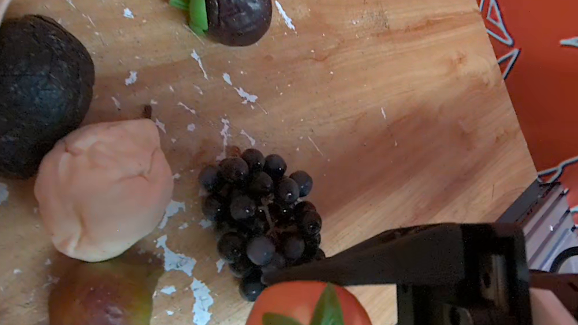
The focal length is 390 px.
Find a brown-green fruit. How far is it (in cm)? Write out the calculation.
Pixel: (100, 307)
Edges: (51, 290), (152, 312)
Size in pixels = √((152 − 51)² + (312 − 290)²) = 103 px
Physical size ≈ 5.1 cm
Depth = focal length × physical size ÷ size in pixels = 390 × 5.1 ÷ 103 = 19.3 cm
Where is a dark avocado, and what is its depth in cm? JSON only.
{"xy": [23, 94], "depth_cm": 18.6}
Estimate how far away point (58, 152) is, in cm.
19.0
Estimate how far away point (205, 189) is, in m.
0.27
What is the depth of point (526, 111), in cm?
67.1
